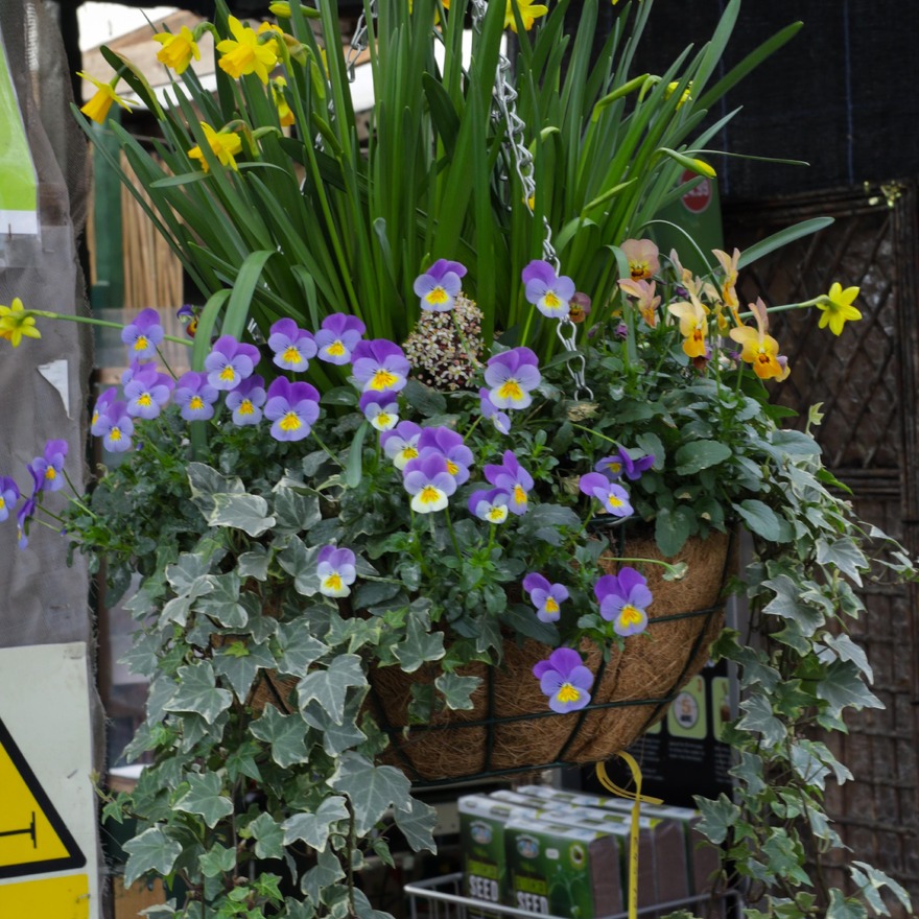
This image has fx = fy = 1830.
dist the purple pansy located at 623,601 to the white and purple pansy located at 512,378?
16 cm

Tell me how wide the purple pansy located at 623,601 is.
3 cm

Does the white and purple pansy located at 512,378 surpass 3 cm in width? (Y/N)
Y

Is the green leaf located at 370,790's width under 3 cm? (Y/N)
N

